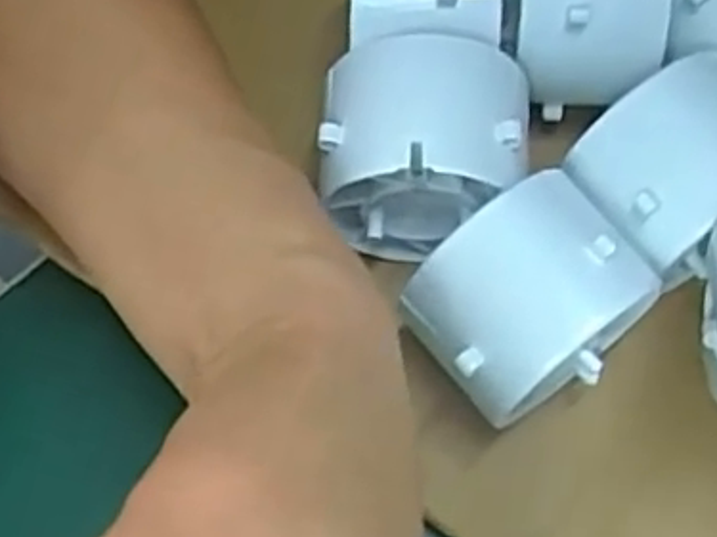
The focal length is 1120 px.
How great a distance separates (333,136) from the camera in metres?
0.253

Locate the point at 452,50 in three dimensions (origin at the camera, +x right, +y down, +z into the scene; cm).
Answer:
(2.1, -5.0, 25.6)

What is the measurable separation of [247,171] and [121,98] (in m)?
0.037

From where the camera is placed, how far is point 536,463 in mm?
265

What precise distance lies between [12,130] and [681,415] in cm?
17.2

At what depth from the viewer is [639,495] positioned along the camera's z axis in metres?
0.260

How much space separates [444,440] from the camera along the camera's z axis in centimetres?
26.8

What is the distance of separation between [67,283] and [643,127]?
0.151m

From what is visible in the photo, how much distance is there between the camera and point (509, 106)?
0.249 metres

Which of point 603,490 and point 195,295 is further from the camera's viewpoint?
point 603,490

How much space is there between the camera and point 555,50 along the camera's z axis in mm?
268

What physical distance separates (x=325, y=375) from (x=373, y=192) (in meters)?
0.074

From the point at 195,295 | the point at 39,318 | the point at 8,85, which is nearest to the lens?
the point at 195,295

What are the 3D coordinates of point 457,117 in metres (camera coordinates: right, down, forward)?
(0.022, -0.033, 0.247)

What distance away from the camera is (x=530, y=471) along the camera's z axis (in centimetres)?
26.5

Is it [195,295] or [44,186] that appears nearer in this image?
[195,295]

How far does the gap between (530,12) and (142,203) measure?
0.106 metres

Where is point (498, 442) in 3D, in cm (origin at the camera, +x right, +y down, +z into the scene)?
(3.3, 4.2, 26.9)

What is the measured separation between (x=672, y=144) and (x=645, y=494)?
0.264 feet

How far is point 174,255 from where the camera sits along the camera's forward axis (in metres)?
0.224

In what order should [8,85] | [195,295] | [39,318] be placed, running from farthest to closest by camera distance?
1. [39,318]
2. [8,85]
3. [195,295]

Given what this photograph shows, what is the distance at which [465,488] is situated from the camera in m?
0.264
